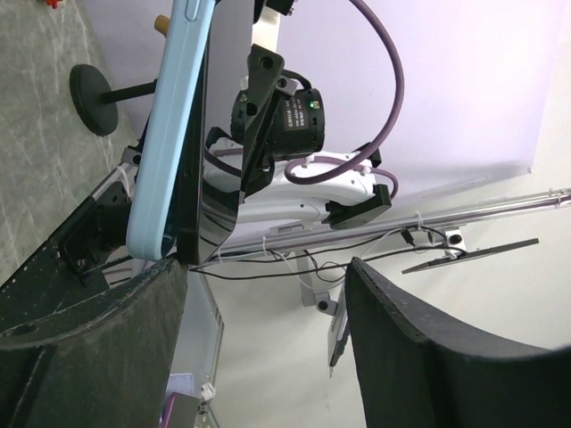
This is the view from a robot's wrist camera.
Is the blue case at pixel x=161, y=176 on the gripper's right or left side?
left
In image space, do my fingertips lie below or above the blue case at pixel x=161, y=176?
below
